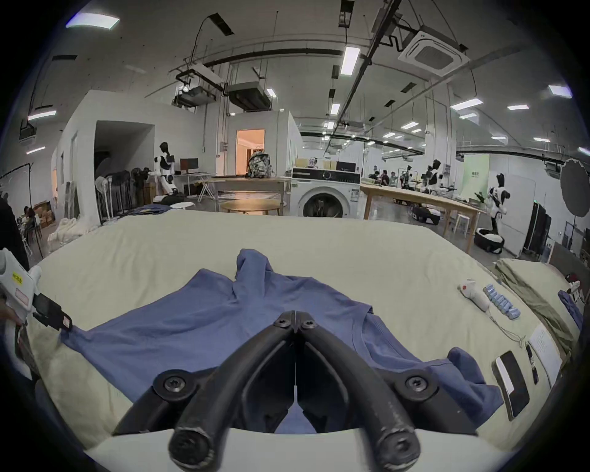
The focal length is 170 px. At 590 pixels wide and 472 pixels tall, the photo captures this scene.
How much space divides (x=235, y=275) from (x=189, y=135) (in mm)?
6480

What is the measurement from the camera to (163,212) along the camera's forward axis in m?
0.92

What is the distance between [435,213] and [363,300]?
14.138ft

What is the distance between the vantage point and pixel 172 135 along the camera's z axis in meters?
3.93

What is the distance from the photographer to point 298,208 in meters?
1.51

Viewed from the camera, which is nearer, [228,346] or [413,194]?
[228,346]

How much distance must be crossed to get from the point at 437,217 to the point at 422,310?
14.006ft

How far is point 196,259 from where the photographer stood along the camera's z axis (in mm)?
472

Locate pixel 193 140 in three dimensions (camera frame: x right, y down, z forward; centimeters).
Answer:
(-355.3, -335.4, 488.5)

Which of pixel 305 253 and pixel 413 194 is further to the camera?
pixel 413 194

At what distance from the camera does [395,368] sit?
187 mm

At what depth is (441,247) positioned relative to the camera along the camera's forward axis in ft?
2.08

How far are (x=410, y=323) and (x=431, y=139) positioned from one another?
7321 mm

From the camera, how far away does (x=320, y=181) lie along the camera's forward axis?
1.39m

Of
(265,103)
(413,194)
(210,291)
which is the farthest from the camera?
(265,103)

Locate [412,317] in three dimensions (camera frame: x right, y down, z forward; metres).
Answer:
(0.248, 0.172, 0.288)

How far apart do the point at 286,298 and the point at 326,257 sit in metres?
0.23

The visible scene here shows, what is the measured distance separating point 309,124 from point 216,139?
4.49 m

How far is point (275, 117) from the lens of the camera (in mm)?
5414

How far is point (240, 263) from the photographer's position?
395 mm

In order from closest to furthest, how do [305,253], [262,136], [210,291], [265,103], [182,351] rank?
[182,351] → [210,291] → [305,253] → [265,103] → [262,136]

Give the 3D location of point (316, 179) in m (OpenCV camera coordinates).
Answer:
(0.180, -0.469, 1.389)
